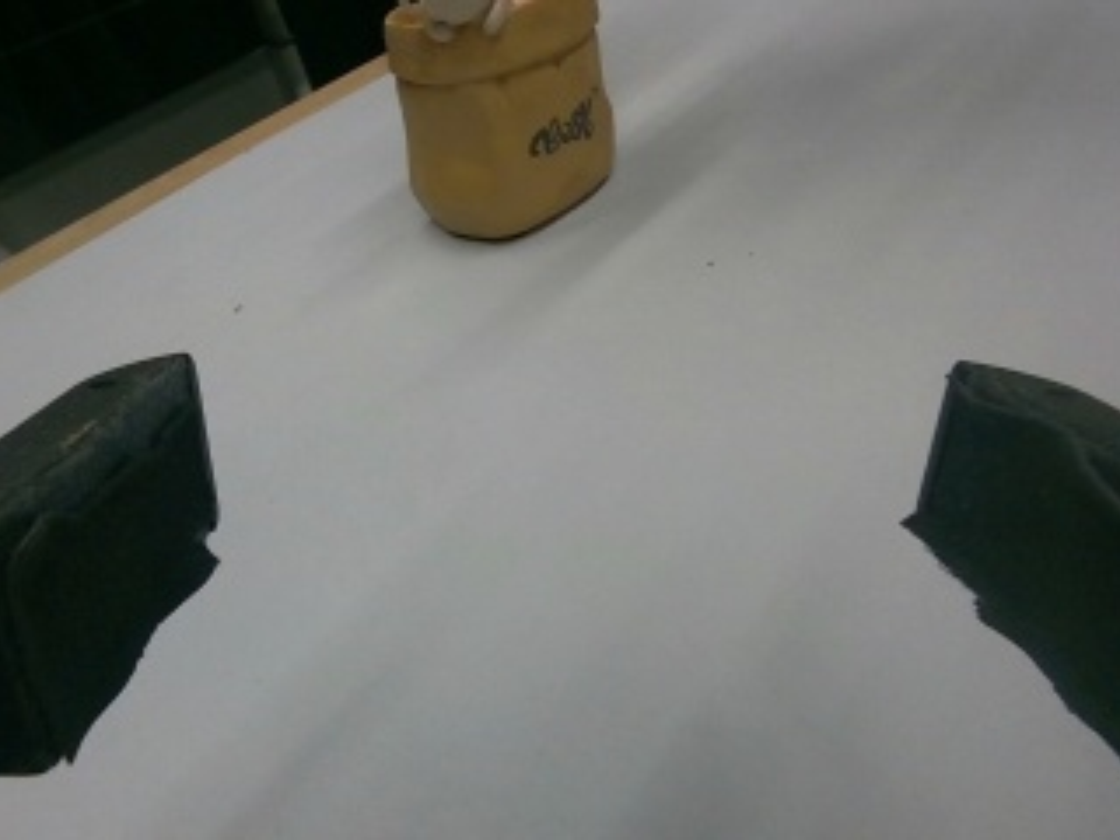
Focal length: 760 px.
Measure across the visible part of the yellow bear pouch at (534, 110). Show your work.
True size: about 7.5 cm
Edges: (409, 128), (606, 101)
Size in the image = sqrt((606 - 409)^2 + (128 - 101)^2) = 199 px
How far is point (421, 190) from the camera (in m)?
0.293
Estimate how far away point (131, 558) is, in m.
0.077
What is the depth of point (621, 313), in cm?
24.1
